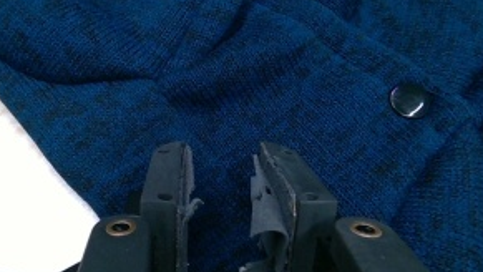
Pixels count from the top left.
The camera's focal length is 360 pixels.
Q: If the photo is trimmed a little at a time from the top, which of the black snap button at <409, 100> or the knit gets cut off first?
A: the knit
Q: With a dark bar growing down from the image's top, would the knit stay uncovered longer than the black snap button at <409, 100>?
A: no
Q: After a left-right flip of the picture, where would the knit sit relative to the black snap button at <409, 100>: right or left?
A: right
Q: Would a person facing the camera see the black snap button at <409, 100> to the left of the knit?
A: yes
